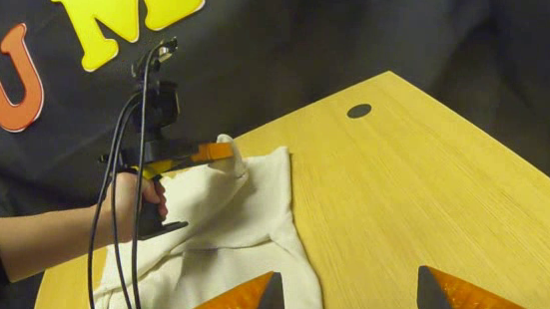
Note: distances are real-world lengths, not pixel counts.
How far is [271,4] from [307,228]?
1.819 ft

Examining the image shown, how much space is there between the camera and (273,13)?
669 millimetres

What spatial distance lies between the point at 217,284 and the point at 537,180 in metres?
0.433

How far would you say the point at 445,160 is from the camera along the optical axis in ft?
1.315

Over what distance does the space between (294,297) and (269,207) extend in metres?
0.180

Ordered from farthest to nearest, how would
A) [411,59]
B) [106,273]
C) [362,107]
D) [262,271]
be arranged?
1. [411,59]
2. [362,107]
3. [106,273]
4. [262,271]

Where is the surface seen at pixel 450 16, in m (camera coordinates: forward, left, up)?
(0.649, -0.429, 0.403)

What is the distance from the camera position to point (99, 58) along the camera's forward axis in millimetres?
684

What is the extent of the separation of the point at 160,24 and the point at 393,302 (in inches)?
29.31

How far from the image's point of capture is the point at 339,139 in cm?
58.7

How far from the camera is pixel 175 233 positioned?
496mm

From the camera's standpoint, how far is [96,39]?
657mm

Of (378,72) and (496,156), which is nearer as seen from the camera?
(496,156)

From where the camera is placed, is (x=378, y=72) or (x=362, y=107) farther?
(x=378, y=72)

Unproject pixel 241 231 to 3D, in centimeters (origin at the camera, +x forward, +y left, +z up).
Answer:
(45.8, 5.3, -12.8)

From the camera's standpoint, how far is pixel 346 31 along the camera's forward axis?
70.4 cm

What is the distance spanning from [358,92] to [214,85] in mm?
353

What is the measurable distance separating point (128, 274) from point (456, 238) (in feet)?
1.572

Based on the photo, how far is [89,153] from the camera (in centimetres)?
82.6

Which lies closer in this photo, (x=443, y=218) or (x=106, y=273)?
(x=443, y=218)

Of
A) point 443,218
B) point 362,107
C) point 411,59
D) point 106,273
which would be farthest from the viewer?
point 411,59

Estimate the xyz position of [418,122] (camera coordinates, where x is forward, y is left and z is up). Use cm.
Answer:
(51.5, -25.0, 6.4)

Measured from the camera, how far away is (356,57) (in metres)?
0.742
